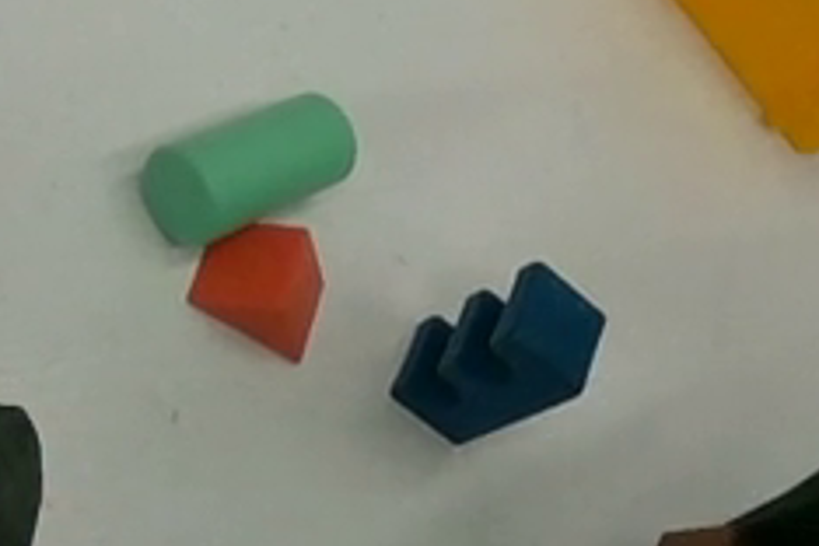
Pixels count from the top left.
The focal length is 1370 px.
Does the red block located at <260, 285> span more than 2 cm in width?
Answer: yes
To get to the group in this view, which way must the red block located at <260, 285> slide, left or right?
Answer: right
Horizontal direction for moving the group to the mint green cylinder? (left/right)
Answer: left
